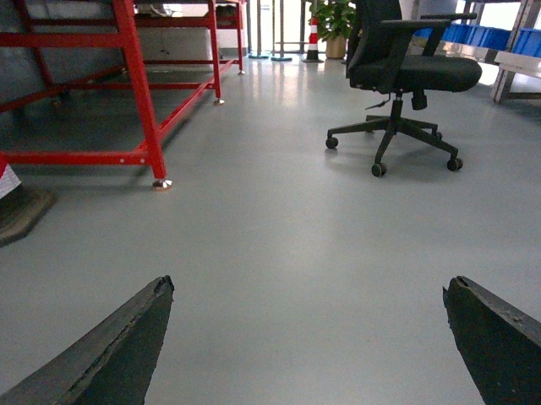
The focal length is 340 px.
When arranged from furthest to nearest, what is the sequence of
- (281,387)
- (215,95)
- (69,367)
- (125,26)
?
1. (215,95)
2. (125,26)
3. (281,387)
4. (69,367)

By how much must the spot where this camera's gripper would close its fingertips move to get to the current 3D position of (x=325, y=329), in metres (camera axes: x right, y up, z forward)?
(0.105, -0.257, 0.691)

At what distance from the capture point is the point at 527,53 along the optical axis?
6.970 ft

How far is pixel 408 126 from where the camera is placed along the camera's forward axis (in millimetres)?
1623

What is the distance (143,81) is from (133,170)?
510 millimetres

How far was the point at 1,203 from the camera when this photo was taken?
1.11 m

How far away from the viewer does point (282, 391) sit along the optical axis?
26.18 inches

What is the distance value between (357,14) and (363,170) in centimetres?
67.9

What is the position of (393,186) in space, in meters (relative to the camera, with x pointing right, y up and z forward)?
(0.487, 0.098, 1.406)

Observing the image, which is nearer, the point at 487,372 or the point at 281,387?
the point at 487,372

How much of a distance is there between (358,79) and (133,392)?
157.4 cm

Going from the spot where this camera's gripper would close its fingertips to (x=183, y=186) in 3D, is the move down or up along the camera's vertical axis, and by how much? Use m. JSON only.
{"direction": "up", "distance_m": 0.120}

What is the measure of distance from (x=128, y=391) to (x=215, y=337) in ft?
2.42

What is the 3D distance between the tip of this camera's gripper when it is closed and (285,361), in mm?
687

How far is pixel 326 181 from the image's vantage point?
1.44m

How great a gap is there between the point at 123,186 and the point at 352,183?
3.143ft

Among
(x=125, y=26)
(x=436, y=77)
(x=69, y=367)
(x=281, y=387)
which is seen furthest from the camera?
(x=436, y=77)

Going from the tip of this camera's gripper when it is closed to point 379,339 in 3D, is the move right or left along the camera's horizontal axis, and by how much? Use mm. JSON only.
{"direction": "right", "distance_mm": 226}

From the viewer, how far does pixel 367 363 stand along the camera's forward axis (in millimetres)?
717

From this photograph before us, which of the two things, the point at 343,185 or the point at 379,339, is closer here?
the point at 379,339

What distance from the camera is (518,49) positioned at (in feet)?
7.26

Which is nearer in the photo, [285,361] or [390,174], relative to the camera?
[285,361]

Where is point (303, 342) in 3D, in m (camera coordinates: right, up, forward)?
(0.062, -0.298, 0.761)

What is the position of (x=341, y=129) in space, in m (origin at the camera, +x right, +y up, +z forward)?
(0.337, 0.418, 1.740)

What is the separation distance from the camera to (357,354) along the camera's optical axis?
0.73 meters

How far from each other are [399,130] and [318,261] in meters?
0.97

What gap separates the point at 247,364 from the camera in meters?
0.71
